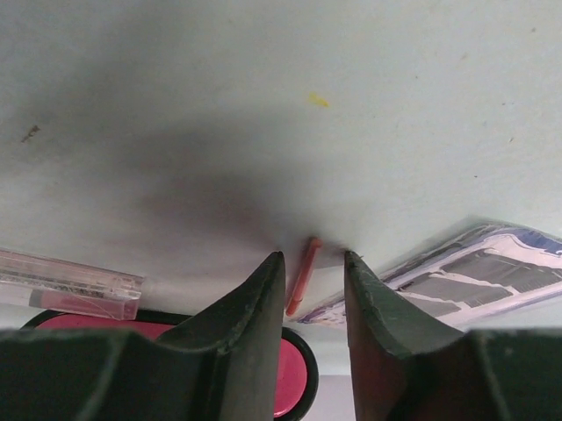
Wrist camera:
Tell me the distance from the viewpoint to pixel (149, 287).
Roughly 8.5in.

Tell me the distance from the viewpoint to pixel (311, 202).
Roughly 4.4in.

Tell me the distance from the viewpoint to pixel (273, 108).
Roughly 3.2in.

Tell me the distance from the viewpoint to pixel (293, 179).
Roughly 4.1in.

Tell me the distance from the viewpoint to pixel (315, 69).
Roughly 2.7in.

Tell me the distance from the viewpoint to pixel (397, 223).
Roughly 4.7in.

